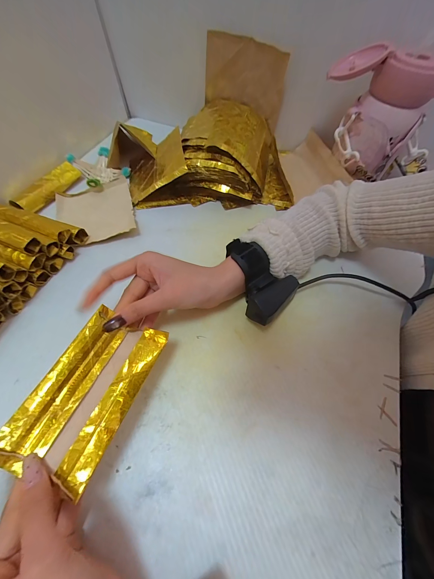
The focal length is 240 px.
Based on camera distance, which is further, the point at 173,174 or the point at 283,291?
the point at 173,174

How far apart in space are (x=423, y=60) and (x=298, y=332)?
0.357m

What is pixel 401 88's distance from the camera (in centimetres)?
29.5

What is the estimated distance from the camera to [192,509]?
0.203m

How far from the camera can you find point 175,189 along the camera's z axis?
398 millimetres

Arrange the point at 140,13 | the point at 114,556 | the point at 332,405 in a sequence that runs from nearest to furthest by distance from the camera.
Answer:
the point at 114,556 < the point at 332,405 < the point at 140,13

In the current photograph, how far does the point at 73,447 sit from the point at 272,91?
0.533 meters

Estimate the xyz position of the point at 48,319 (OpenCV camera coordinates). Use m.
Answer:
(-0.196, 0.035, 0.282)

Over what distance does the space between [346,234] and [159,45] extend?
41.2cm

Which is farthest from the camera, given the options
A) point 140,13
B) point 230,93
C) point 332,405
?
point 230,93

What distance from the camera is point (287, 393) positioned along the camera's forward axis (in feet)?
0.836

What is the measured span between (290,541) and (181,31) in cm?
59.2

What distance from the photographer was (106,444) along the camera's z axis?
0.187 m

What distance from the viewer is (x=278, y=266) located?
0.898 feet

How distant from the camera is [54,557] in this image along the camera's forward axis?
13.8cm

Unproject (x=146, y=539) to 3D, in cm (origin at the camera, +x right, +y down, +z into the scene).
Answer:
(-5.6, 19.8, 19.2)

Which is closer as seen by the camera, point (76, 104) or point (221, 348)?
point (221, 348)

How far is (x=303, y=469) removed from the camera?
220 millimetres

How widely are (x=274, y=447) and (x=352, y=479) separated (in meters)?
0.072

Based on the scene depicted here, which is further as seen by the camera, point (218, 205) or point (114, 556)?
point (218, 205)

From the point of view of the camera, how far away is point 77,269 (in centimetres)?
31.4

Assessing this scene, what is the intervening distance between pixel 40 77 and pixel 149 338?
0.497m

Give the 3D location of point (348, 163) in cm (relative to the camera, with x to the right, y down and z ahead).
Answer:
(19.7, -18.9, 36.2)
